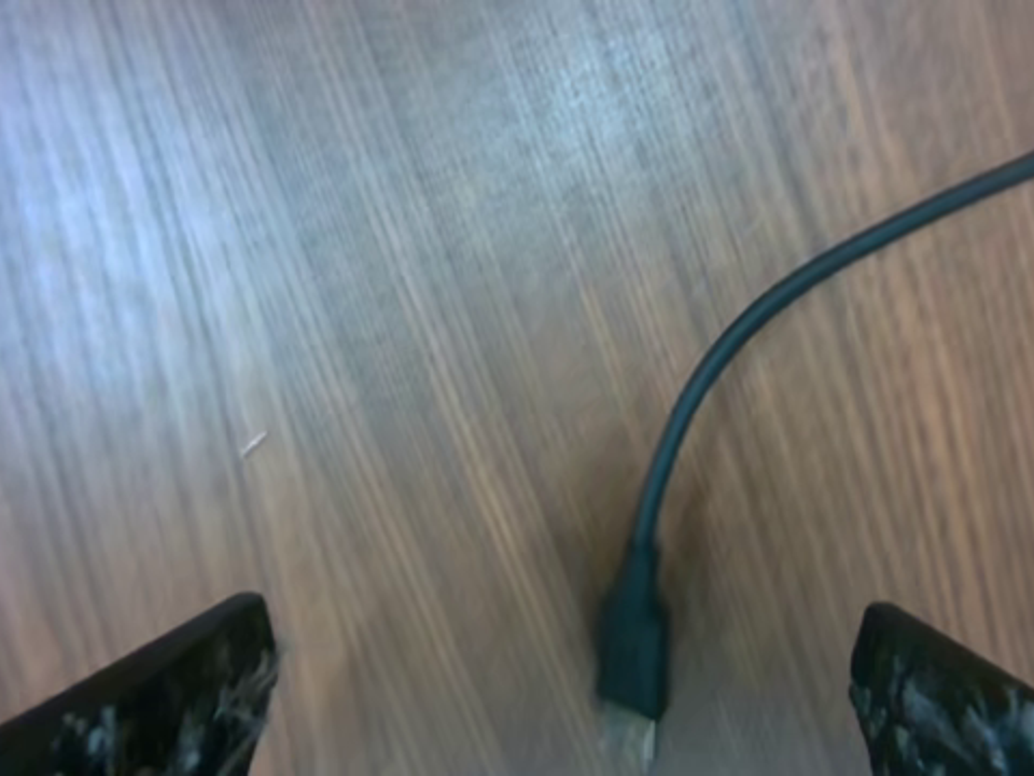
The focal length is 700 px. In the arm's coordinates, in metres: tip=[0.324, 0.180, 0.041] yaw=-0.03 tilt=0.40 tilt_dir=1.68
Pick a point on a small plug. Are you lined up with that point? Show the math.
Small plug: at (630, 639)
Going straight down, the gripper lands at: (583, 533)
Offset right in the image ≈ 0.011 m
Offset up in the image ≈ -0.023 m
Image right, in the arm's axes = (cos(yaw), sin(yaw)) = (cos(-0.03), sin(-0.03)) = (1.000, -0.030)
Image up, in the arm's axes = (-sin(yaw), cos(yaw)) = (0.030, 1.000)
Move = offset right · image right + offset up · image up = 0.011 · (1.000, -0.030) + (-0.023) · (0.030, 1.000) = (0.010, -0.023) m
Goal = tip + move = (0.324, 0.180) + (0.010, -0.023) = (0.334, 0.157) m
Length of the move = √(0.010² + (-0.023)²) = 0.025 m
Lined up (within 0.02 m)? 0.025 ≥ 0.02, so no
